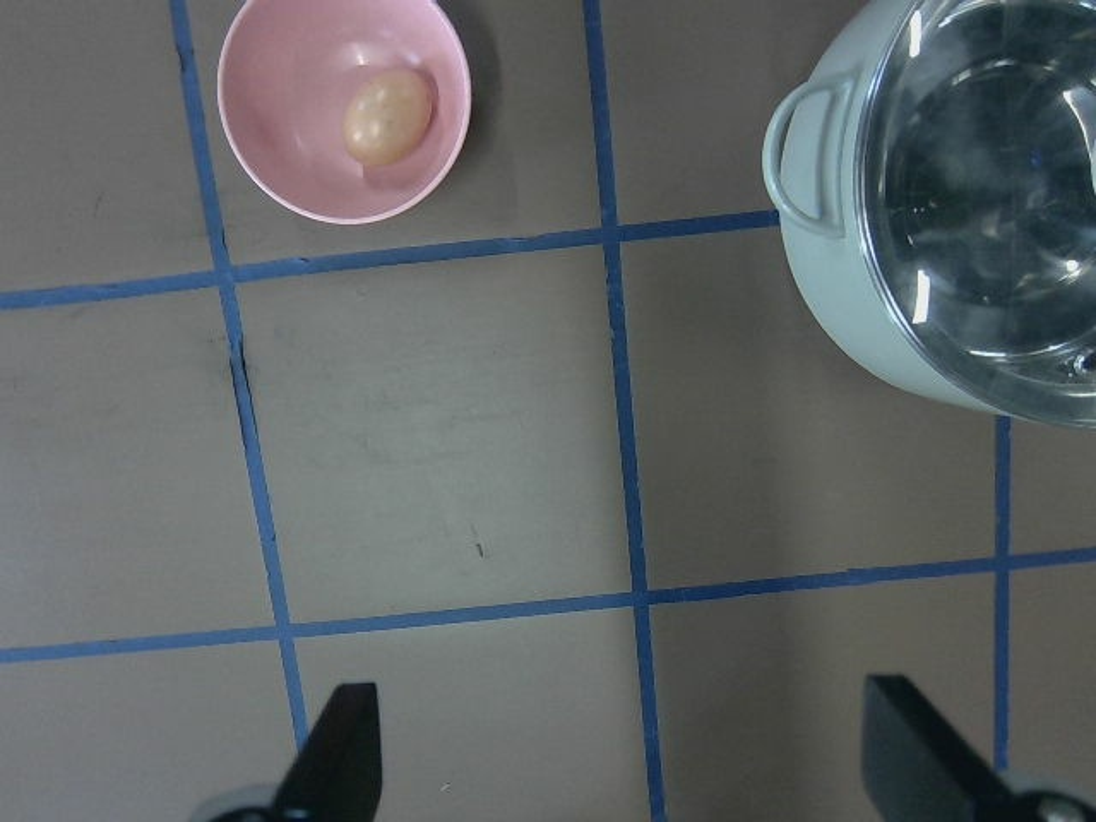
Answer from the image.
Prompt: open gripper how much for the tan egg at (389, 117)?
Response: ~4.3cm.

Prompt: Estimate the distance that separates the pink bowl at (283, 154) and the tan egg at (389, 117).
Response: ~6.7cm.

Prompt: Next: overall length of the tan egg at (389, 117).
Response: ~6.0cm.

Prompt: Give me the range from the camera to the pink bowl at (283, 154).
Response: ~44.8cm.

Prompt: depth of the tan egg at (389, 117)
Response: ~43.4cm.

